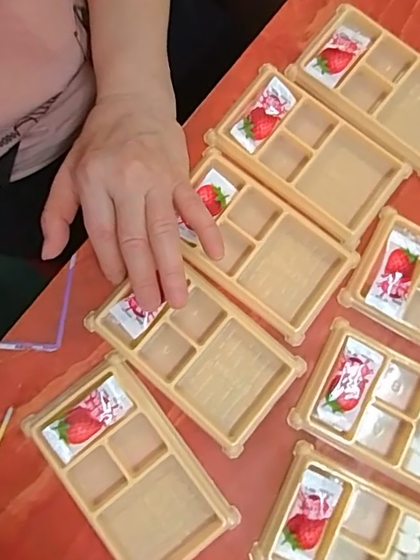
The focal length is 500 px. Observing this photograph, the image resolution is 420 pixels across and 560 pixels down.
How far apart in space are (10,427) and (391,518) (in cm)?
26.3

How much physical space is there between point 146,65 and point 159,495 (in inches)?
11.82

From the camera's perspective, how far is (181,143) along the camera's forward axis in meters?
0.356

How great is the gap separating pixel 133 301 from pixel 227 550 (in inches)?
6.84

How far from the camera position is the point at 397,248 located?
1.174ft

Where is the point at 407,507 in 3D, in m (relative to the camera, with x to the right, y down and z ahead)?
(0.129, 0.146, 0.347)

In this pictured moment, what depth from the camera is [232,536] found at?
0.351 metres

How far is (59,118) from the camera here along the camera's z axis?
406mm

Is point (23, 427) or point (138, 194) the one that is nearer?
point (138, 194)

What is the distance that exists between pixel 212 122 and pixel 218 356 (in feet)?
0.578

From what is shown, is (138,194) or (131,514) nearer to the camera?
(138,194)

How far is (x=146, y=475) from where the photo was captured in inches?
13.55

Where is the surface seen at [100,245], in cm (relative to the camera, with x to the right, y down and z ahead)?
(-7.3, -2.5, 32.9)

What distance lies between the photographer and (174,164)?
13.27 inches

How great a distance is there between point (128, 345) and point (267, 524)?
148mm

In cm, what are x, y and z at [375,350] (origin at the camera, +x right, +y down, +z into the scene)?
(11.6, 4.7, 35.7)

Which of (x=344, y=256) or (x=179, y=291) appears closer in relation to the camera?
(x=179, y=291)

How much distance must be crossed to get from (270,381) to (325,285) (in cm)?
7.8

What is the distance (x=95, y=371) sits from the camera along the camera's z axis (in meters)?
0.352

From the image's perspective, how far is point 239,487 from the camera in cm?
35.5

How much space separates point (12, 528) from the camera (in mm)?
352
